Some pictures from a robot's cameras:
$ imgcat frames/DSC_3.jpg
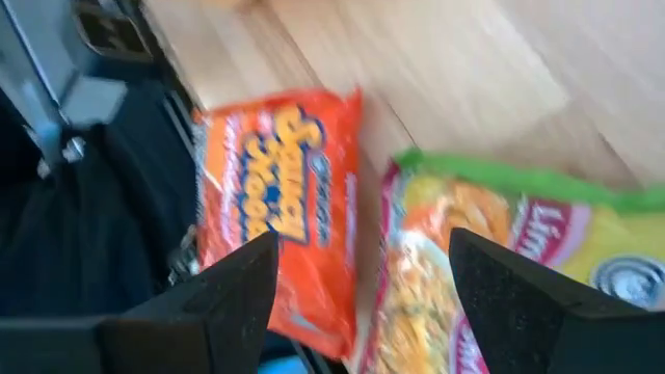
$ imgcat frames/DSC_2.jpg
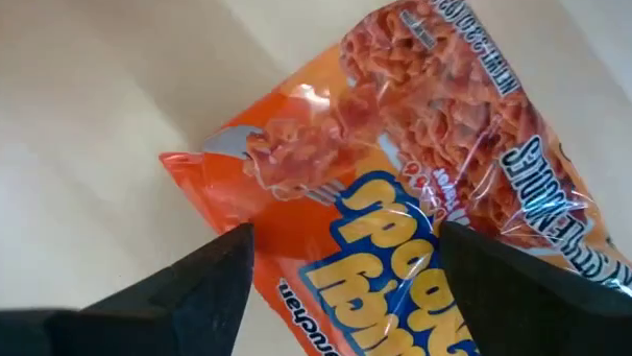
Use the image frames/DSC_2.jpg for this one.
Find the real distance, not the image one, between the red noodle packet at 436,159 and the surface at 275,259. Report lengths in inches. 2.3 inches
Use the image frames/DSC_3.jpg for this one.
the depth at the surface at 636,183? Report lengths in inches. 5.5 inches
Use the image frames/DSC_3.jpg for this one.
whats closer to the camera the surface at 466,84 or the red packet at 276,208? the surface at 466,84
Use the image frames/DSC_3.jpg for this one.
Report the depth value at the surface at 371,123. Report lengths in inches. 7.7 inches
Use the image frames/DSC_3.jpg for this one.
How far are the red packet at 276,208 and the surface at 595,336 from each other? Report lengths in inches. 6.5 inches
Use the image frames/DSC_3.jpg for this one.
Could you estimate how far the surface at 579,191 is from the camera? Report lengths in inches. 5.5 inches
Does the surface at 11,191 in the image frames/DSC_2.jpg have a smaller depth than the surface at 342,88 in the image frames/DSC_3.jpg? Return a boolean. true
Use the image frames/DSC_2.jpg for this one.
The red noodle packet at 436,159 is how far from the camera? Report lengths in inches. 4.1 inches
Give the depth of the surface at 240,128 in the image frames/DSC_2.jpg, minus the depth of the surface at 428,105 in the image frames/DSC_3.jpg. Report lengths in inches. -2.8 inches
